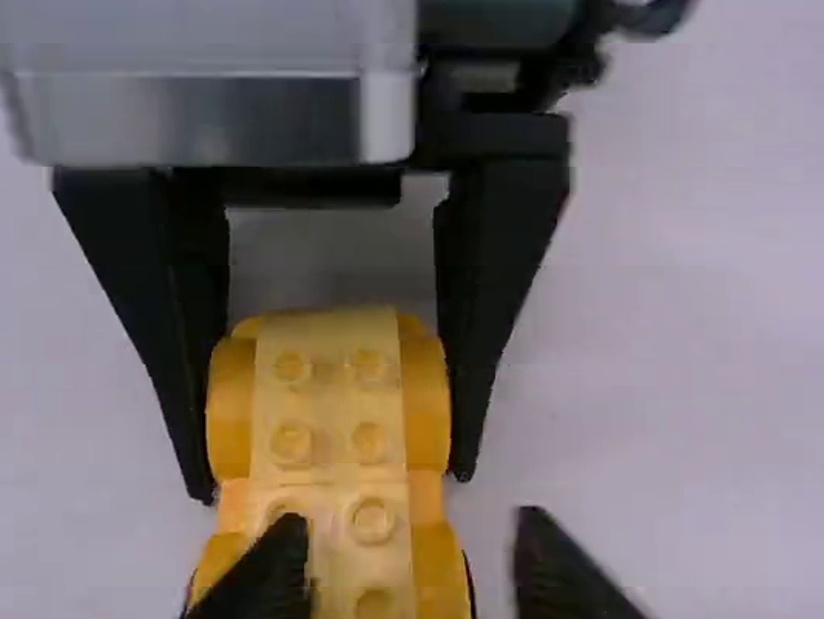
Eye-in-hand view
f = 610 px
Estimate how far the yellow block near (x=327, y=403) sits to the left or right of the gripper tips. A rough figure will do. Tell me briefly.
Should be 2 centimeters left.
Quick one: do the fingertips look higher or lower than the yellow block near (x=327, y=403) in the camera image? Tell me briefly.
In the camera image, the fingertips appear lower than the yellow block near (x=327, y=403).
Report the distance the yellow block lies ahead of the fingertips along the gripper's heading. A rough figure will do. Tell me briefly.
About 4 centimeters.
